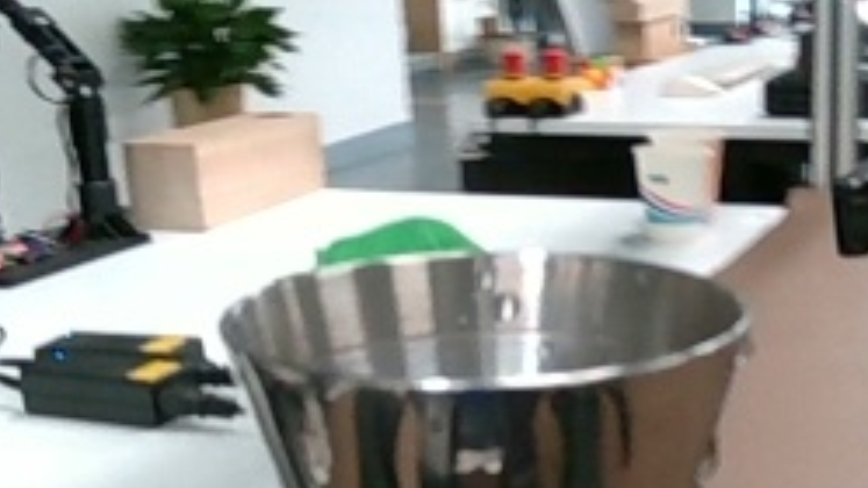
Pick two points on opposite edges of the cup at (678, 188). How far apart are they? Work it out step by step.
True span ≈ 9.3 cm
Endpoints: (678, 134), (678, 231)
Apparent span = 231 - 134 = 97 px
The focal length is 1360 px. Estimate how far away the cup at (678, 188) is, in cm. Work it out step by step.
Distance from the camera = focal length · true span / apparent span = 1360 · 9.3 / 97 = 130.4 cm
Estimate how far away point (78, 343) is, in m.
0.90
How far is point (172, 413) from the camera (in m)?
0.83
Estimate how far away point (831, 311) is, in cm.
99.1
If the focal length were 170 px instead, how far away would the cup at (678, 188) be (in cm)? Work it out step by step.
Distance from the camera = focal length · true span / apparent span = 170 · 9.3 / 97 = 16.3 cm
